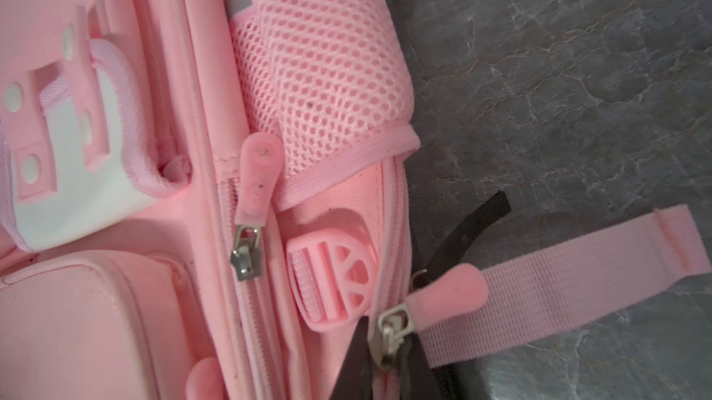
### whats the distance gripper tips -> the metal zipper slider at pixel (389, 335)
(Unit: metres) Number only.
0.018

